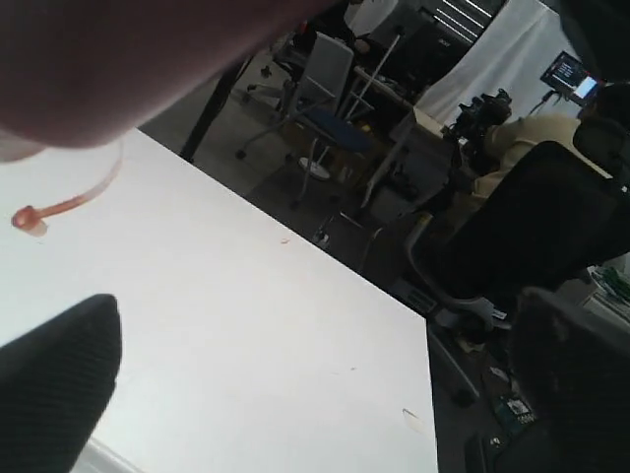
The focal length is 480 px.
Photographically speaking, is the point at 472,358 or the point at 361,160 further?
the point at 361,160

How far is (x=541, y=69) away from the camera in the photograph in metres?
3.255

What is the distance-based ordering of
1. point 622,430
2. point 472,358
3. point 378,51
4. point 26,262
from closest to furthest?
point 622,430 < point 26,262 < point 472,358 < point 378,51

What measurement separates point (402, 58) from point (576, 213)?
105.73 inches

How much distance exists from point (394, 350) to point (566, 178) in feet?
3.333

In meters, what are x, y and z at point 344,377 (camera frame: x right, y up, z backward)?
(0.031, -0.164, -0.489)

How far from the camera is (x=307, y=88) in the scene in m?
3.177

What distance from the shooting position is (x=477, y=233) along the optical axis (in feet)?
5.174

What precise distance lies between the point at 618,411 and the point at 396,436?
1.396 feet

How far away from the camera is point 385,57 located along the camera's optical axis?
3767mm

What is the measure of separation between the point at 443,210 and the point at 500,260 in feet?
1.334

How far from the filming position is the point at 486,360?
7.835ft

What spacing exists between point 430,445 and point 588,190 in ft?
3.601

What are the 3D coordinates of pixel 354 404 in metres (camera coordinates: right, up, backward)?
(0.040, -0.182, -0.467)

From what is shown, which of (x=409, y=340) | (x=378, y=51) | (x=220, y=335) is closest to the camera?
(x=220, y=335)

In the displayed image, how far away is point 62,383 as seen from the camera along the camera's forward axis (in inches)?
3.29

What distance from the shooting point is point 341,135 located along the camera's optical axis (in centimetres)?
311.3

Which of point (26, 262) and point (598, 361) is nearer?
point (598, 361)

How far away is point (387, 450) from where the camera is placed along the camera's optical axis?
0.440 metres

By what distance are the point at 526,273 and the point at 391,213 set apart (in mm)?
2312

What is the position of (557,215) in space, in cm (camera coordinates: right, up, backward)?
(69.3, -0.2, -138.6)

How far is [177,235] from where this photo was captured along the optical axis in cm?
53.0

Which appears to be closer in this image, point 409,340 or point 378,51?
point 409,340
